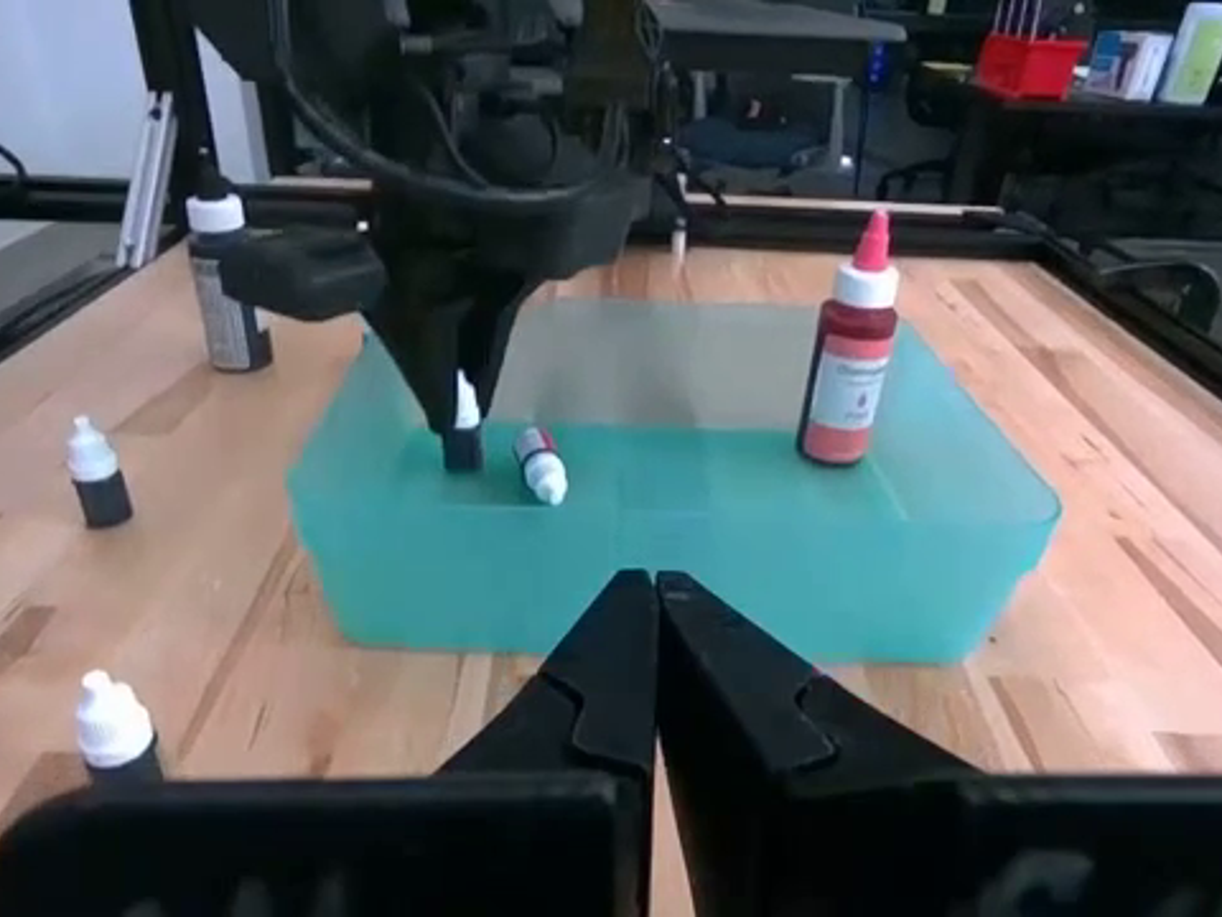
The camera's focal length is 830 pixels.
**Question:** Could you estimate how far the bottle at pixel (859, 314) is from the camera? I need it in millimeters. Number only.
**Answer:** 368

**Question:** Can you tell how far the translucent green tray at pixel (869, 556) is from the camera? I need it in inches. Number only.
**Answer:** 10.4

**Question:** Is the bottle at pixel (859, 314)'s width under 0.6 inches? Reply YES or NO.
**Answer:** NO

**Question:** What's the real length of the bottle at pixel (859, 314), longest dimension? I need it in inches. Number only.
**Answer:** 4.7

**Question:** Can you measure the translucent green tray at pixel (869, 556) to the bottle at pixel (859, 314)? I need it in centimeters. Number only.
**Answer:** 14.6

